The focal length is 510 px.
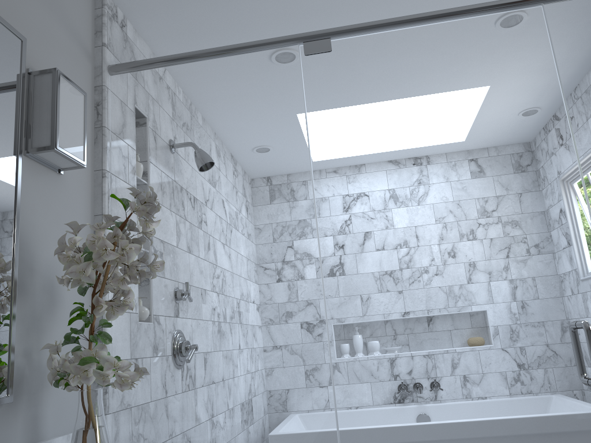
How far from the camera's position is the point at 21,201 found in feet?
4.53

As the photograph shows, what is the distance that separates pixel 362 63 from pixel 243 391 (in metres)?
3.90

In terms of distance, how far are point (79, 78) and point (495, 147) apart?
19.1 feet

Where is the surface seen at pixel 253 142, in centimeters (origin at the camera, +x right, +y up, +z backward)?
(-55, 103, -667)

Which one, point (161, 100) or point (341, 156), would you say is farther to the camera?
point (341, 156)

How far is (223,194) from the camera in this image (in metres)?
6.30

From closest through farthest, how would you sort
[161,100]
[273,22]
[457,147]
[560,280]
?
[273,22], [560,280], [161,100], [457,147]

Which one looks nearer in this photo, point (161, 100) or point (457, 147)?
point (161, 100)

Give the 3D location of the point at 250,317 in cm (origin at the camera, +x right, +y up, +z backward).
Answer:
(-52, -110, -584)

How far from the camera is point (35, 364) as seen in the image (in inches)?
53.4

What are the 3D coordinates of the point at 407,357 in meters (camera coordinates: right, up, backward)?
(1.18, -1.44, -5.39)

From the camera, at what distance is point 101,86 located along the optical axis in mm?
1857

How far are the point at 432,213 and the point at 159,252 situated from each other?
326 centimetres

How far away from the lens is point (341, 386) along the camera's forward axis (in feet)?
17.8

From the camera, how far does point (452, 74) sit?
5.92 meters

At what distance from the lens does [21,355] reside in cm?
131

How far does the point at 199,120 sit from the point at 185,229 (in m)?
1.66

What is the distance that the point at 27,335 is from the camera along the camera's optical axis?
134cm

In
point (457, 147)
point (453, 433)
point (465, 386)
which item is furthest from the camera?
point (457, 147)

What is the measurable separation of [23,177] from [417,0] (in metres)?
1.70

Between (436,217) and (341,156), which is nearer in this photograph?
(436,217)

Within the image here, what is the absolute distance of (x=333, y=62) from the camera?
6071mm

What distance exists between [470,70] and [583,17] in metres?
1.24
